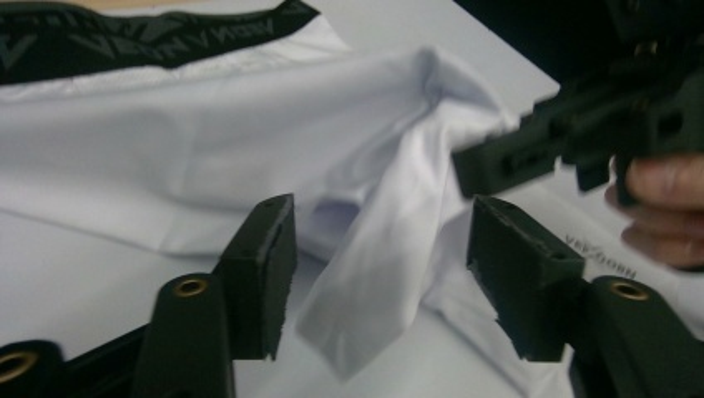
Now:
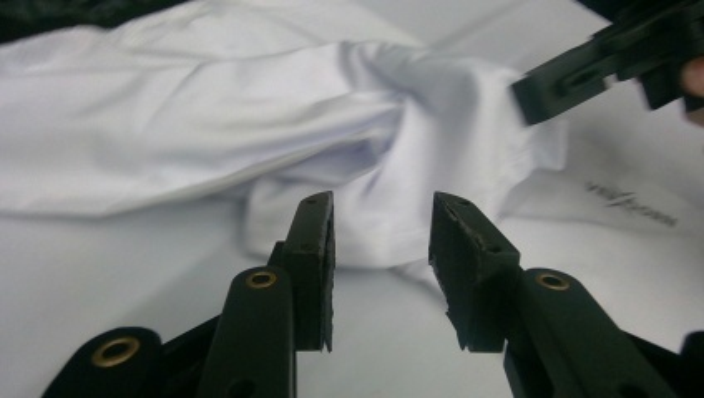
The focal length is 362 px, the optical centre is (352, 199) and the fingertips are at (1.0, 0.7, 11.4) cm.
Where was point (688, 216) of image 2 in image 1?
[644, 270]
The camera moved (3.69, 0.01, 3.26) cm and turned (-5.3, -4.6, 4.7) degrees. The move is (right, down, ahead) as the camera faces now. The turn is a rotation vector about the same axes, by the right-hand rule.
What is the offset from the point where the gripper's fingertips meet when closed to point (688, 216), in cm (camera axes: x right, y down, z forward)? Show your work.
Match in image 1: (644, 270)
Lens distortion: small
Corrected for the turn = (644, 270) rotated by (5.3, 4.6, -4.7) degrees = (696, 213)
Shift in x = 696 - 688 = 8 px, too small to triangulate
Depth by eye ≈ 25.5 cm
Right of the camera ≈ 23.9 cm
Down from the camera ≈ 1.2 cm
From the fingertips = (right, down, depth) - fingertips = (23.9, 1.2, 25.5) - (1.0, 0.7, 11.4) = (22.9, 0.5, 14.1) cm
Between the fingers? no
